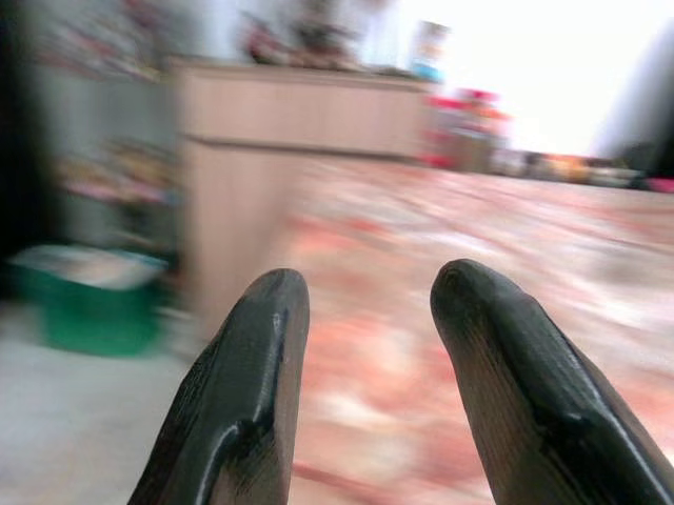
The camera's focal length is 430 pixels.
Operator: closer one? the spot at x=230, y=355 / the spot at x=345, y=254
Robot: The spot at x=230, y=355
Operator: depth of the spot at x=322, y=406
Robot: 26.7 cm
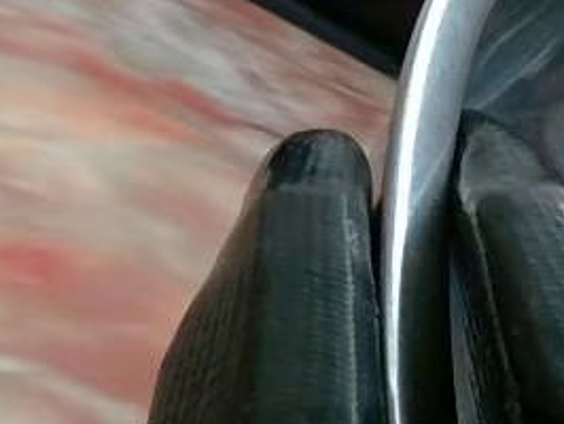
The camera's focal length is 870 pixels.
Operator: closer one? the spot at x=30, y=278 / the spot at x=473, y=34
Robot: The spot at x=473, y=34
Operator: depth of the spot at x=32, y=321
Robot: 34.6 cm
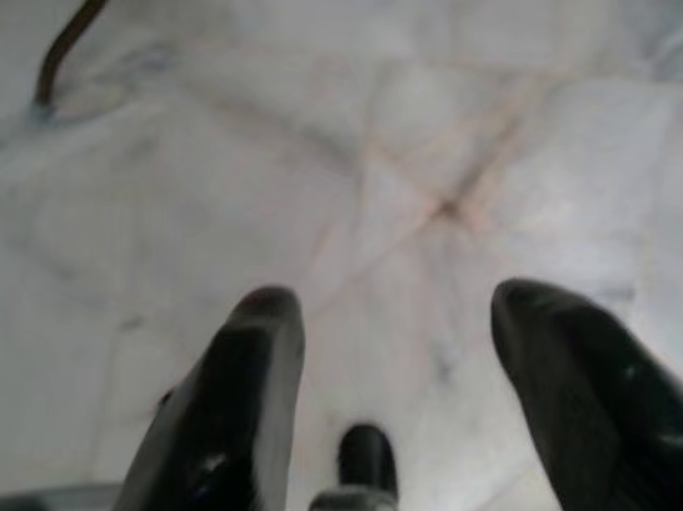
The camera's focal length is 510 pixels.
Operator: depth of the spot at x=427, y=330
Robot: 67.3 cm
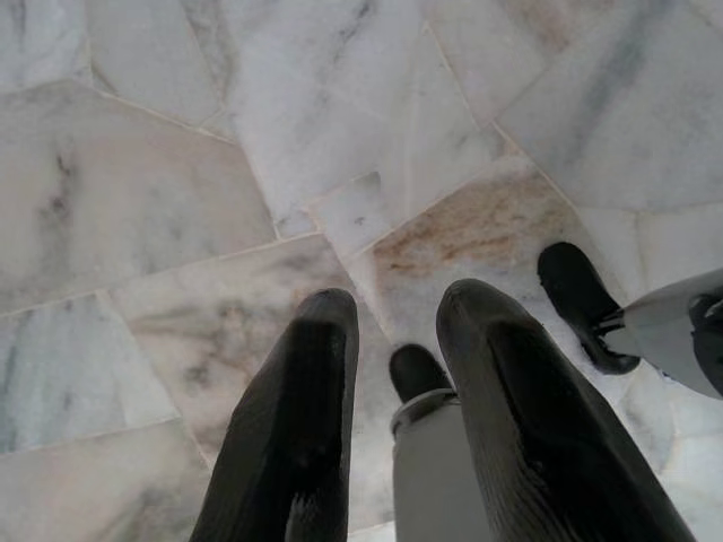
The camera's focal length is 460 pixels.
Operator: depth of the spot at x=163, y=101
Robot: 69.3 cm
